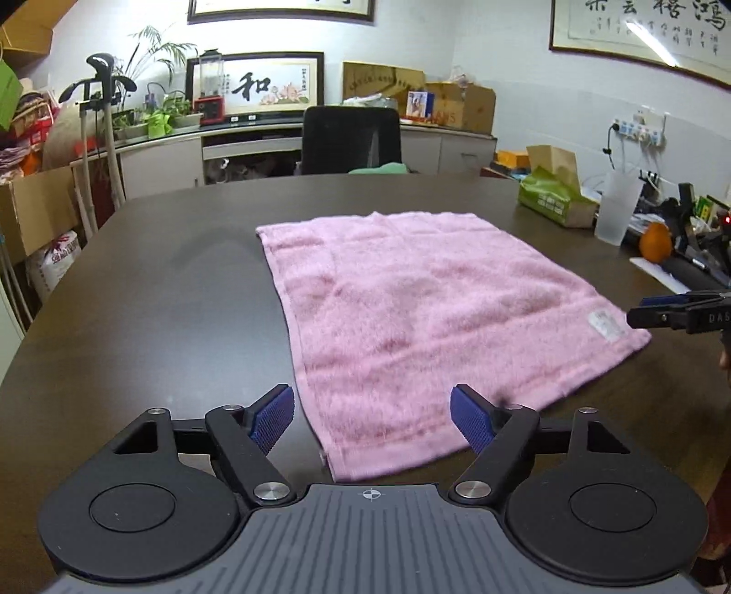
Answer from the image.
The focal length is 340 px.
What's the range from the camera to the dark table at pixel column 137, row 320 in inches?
Around 9.1 inches.
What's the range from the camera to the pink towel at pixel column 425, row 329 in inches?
Around 9.5 inches.
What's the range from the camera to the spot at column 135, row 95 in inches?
Around 49.1 inches.
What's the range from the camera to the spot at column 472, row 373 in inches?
Around 8.3 inches.
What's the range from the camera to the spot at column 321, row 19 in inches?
Around 59.9 inches.
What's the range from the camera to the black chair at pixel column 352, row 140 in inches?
Around 53.2 inches.
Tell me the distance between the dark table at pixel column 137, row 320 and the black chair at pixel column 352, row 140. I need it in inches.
I get 53.1 inches.
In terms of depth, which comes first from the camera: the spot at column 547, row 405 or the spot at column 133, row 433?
The spot at column 133, row 433 is in front.
